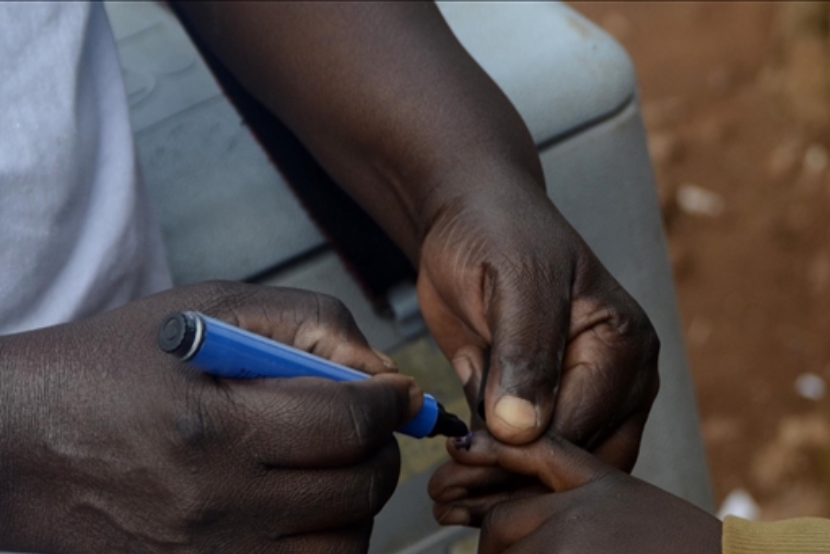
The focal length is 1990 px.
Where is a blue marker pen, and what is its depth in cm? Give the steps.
Location: (275, 364)
Opposite edges: (158, 328), (467, 429)
Apparent span = sqrt((467 - 158)^2 + (429 - 328)^2) = 325 px
True span: about 11.0 cm
Depth = focal length * true span / apparent span = 1990 * 11.0 / 325 = 67.4 cm
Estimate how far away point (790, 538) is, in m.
0.753
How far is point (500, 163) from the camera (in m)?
0.819
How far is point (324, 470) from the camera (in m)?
0.700
